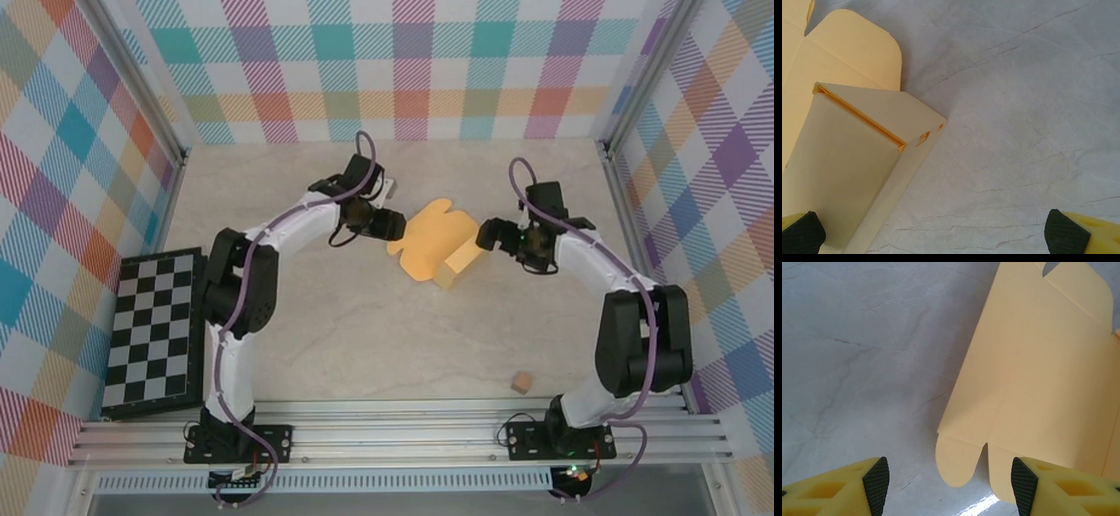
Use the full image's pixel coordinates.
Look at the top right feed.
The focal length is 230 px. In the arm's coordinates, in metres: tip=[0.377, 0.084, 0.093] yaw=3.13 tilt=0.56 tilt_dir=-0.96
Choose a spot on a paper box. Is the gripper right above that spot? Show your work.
Paper box: pixel (843, 160)
Spot straight below the gripper: (971, 183)
Error right in the image ≈ -0.032 m
Error up in the image ≈ 0.026 m
Image right, in the arm's axes = (cos(yaw), sin(yaw)) = (cos(3.13), sin(3.13)) = (-1.000, 0.012)
Image up, in the arm's axes = (-sin(yaw), cos(yaw)) = (-0.012, -1.000)
Move = error right · image right + error up · image up = -0.032 · (-1.000, 0.012) + 0.026 · (-0.012, -1.000) = (0.032, -0.026) m
Target = tip + move = (0.377, 0.084) + (0.032, -0.026) = (0.409, 0.058) m
Length of the move = √(0.032² + (-0.026)²) = 0.041 m
Lined up (within 0.02 m)? 0.041 ≥ 0.02, so no
